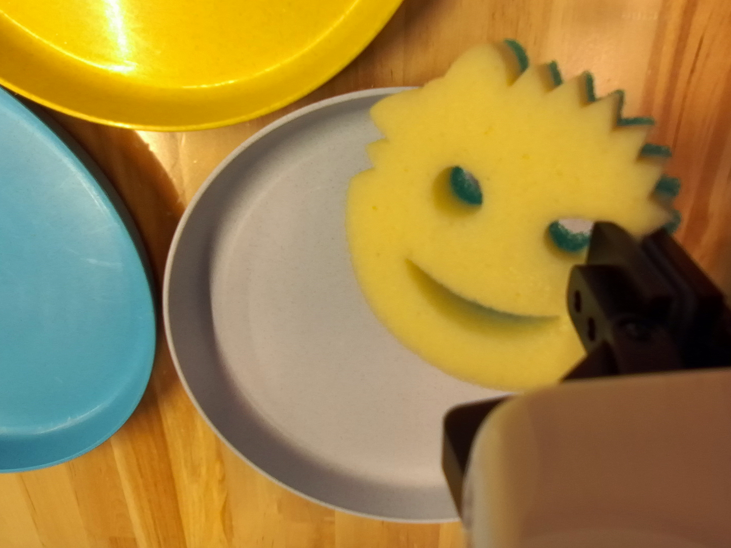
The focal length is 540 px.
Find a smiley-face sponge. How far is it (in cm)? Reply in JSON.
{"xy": [512, 157], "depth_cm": 14.6}
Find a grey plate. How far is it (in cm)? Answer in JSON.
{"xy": [316, 395], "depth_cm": 31.3}
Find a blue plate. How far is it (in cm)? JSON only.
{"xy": [38, 294], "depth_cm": 29.1}
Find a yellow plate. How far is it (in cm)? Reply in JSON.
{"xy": [170, 65], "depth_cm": 23.6}
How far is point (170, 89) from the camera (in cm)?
23.9
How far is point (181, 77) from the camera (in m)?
0.238
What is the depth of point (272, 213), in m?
0.265
